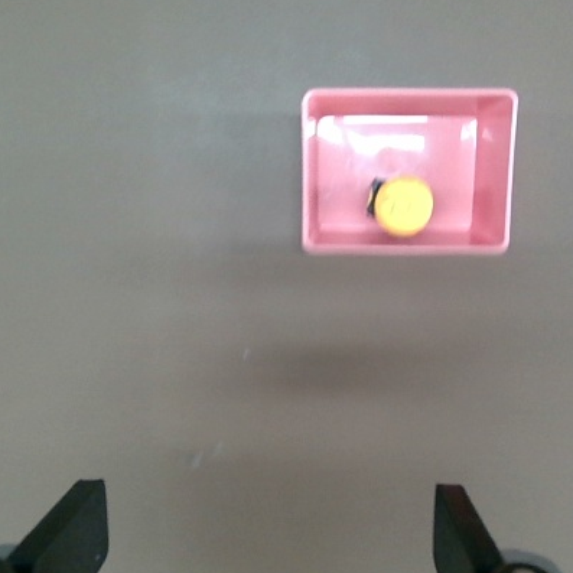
Determine the 3D coordinates of the yellow button in the camera frame, defined as x right, y down, z forward, and express them in millimetres.
(61, -64, 373)
